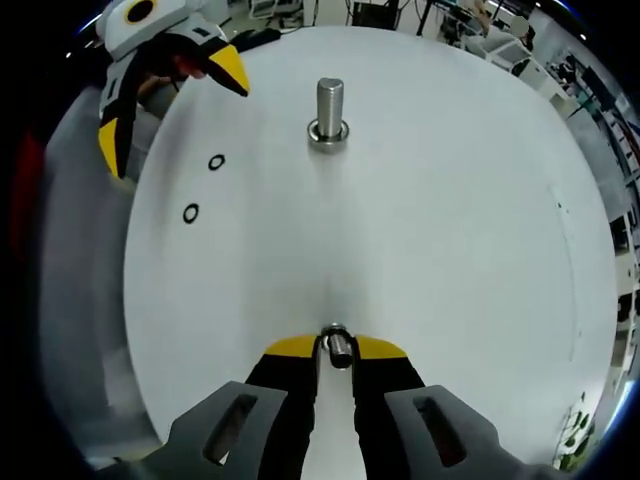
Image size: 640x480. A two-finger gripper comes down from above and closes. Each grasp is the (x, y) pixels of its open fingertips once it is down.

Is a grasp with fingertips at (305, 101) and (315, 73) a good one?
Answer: No

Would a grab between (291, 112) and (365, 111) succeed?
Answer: Yes

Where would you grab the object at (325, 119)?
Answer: [[304, 111], [353, 114]]

